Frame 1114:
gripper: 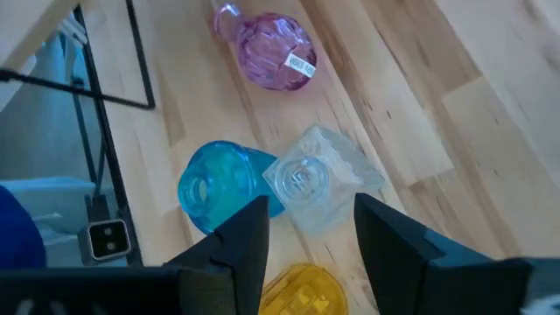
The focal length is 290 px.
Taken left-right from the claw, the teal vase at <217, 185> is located 5.6 cm to the left.
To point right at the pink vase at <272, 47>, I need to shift 2.0 cm to the left and 5.8 cm up.
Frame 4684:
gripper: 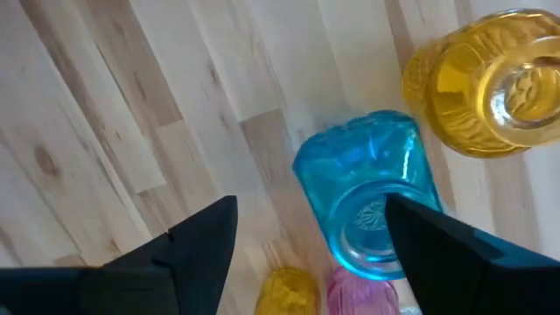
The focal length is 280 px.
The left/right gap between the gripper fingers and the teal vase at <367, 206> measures 2.4 cm to the right.
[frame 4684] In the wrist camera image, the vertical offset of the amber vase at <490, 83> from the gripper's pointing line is 4.3 cm up.
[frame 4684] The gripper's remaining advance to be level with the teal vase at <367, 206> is 0.9 cm.
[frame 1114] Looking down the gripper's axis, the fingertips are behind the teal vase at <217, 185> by 7.5 cm.
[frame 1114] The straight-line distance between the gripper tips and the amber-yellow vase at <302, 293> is 12.2 cm.
